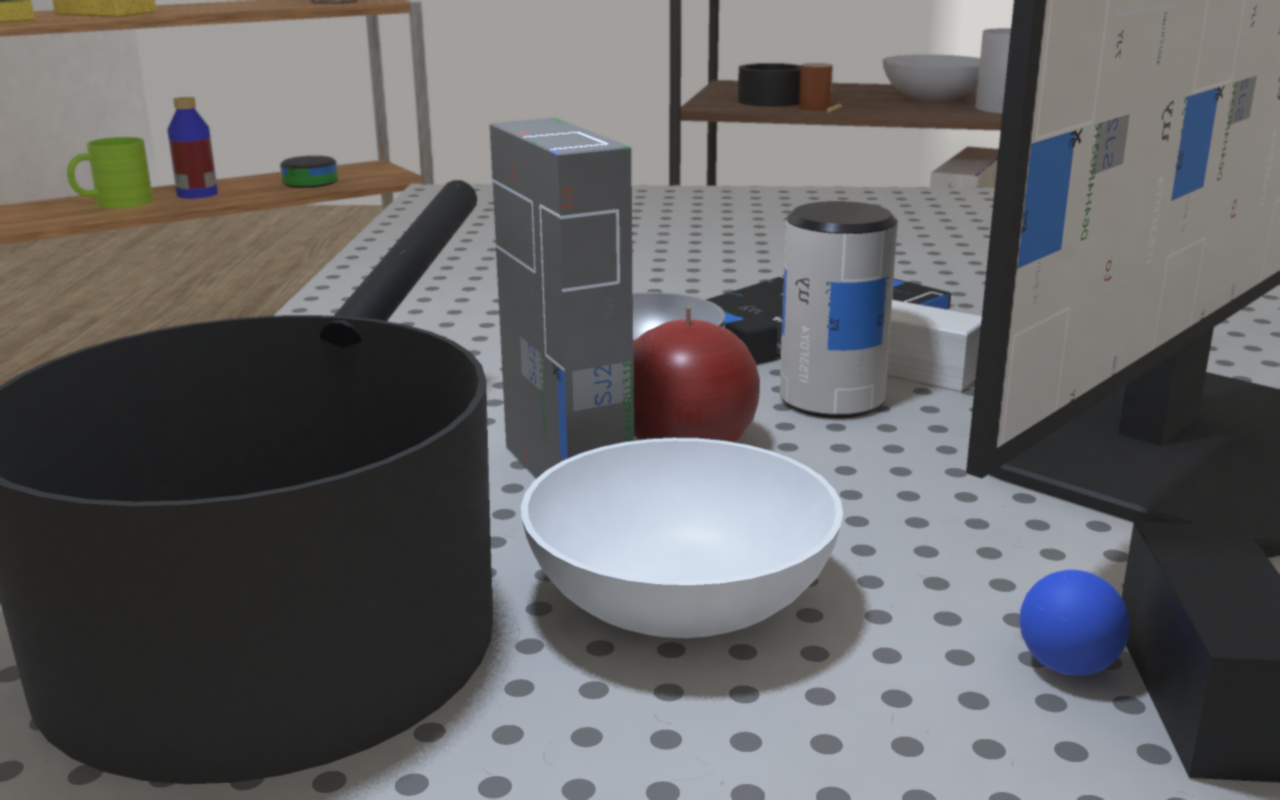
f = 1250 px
The segment joining the can at pixel (837, 307) and the bowl at pixel (681, 533) has a length of 198 mm.
Measured point to point, the ball at pixel (1074, 622) and the block at pixel (933, 346) are 337 mm apart.
A straight line from the point at (1042, 173) to the point at (1026, 600) would be 173 mm long.
The camera sees the block at pixel (933, 346) at a depth of 806 mm.
Going straight from the point at (419, 365) to the point at (490, 471) covers 136 mm.
Along the camera's viewing axis, the ball at pixel (1074, 622) is 493 mm out.
In the comparison between the can at pixel (837, 307) and the point at (572, 143), the closer to the camera is the point at (572, 143).
